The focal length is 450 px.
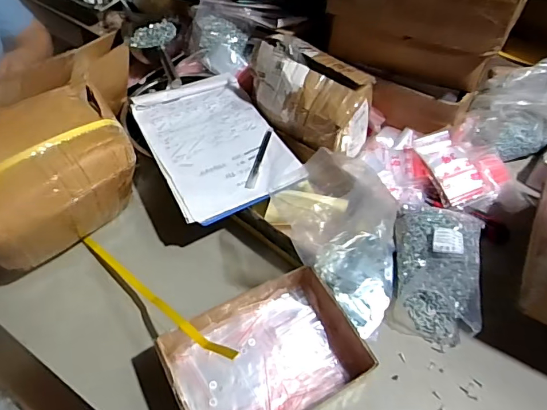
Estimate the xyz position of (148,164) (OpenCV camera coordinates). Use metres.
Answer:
(-0.231, -0.075, 0.825)

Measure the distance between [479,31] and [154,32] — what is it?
2.135ft

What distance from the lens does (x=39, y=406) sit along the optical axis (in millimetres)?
732

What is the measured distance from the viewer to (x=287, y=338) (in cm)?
64.0

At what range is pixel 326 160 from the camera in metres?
0.653

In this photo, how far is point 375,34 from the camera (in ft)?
2.651

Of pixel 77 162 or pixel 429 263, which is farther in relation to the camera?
pixel 429 263

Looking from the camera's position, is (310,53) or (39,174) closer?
(39,174)

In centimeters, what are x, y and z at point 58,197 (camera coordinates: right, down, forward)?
(-29.3, -1.0, 61.0)

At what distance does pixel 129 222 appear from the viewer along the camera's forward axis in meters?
0.777

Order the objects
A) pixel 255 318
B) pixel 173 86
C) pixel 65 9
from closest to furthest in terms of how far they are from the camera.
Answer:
1. pixel 255 318
2. pixel 173 86
3. pixel 65 9

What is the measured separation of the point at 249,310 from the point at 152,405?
18.2 centimetres

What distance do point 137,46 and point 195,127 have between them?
297mm

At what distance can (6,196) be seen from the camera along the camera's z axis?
0.575 meters

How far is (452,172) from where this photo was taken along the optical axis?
32.33 inches

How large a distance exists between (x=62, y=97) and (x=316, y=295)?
47.9 centimetres

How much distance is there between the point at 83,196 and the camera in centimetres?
63.2

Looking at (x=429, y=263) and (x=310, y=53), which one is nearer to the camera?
(x=429, y=263)

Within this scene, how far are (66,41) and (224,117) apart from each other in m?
0.739

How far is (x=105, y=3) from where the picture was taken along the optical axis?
1200 mm

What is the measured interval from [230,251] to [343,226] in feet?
0.639

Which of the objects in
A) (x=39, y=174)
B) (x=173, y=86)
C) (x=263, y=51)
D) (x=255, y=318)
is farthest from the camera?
(x=173, y=86)

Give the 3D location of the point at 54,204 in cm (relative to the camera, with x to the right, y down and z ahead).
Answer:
(-29.7, -0.1, 60.8)
